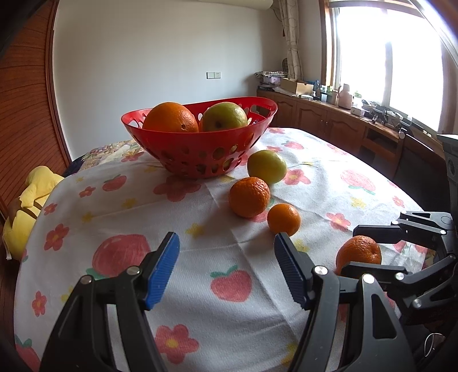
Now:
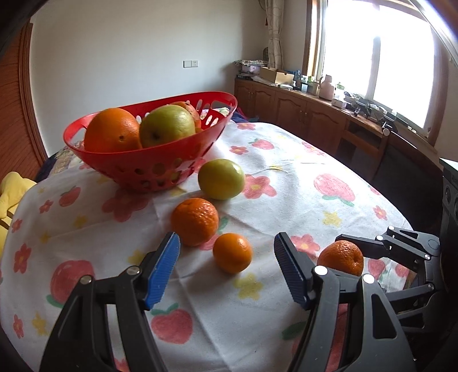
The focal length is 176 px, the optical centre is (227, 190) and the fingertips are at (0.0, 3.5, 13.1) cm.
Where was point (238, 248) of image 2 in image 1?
[290, 214]
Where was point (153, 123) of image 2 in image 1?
[217, 113]
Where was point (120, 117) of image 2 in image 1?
[180, 109]
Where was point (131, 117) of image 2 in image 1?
[188, 111]
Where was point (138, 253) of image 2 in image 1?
[196, 226]
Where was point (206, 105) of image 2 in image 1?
[246, 109]
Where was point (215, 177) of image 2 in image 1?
[263, 164]
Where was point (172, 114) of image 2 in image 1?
[233, 108]
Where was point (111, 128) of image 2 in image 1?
[173, 117]
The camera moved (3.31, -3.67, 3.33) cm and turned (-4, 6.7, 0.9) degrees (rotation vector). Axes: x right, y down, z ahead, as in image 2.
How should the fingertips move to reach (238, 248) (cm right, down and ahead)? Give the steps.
Match in image 1: (290, 214)
Lens distortion: small
With the camera's turn undone = (290, 214) rotated by (4, -6.7, -0.9) degrees = (268, 200)
Parallax in y = 200 - 248 = -48 px
Pixels from centre = 200 - 190 = 10 px
Depth = (focal length × move down - pixels from centre × move ahead) / parallax = (176 × (-3.67) - 10 × 3.33) / (-48) = (-645.92 - 33.3) / (-48) = -679.22 / (-48) = 14.2 cm
Right of the camera ≈ 0.9 cm
Down from the camera ≈ 4.8 cm
From the fingertips = (right, down, depth) - fingertips = (0.9, 4.8, 14.2) - (0.0, 3.5, 13.1) = (0.9, 1.3, 1.1) cm
Between the fingers? maybe
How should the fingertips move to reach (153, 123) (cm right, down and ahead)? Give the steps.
Match in image 1: (217, 113)
Lens distortion: too large to triangulate
Estimated depth ≈ 14.1 cm
Right of the camera ≈ -6.7 cm
Down from the camera ≈ -6.0 cm
From the fingertips = (right, down, depth) - fingertips = (-6.7, -6.0, 14.1) - (0.0, 3.5, 13.1) = (-6.7, -9.5, 1.0) cm
Between the fingers? no
